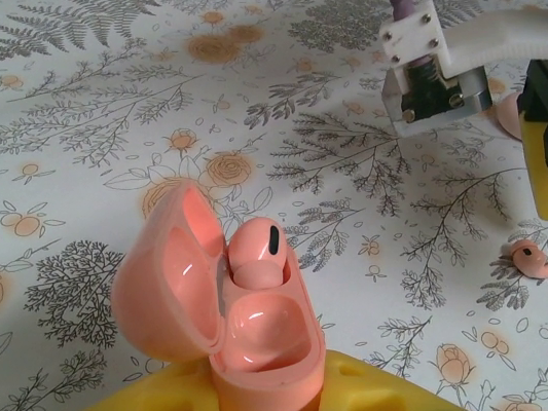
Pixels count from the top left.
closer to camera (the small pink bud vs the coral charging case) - The coral charging case.
